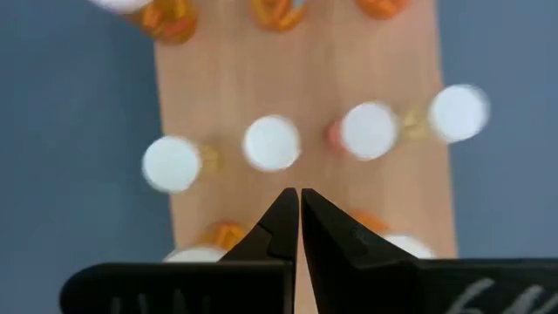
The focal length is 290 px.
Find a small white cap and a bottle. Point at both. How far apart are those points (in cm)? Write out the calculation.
Small white cap: pixel (171, 166), depth ≈ 13.8 cm
Bottle: pixel (166, 17), depth ≈ 17.3 cm
Offset across the image ≈ 9.1 cm
Depth offset = 17.3 − 13.8 = 3.5 cm
Straight-line distance = √(offset across the image² + depth offset²) = √(9.1² + 3.5²) = 9.7 cm
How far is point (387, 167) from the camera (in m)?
0.202
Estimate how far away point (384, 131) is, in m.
0.138
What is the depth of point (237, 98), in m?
0.201
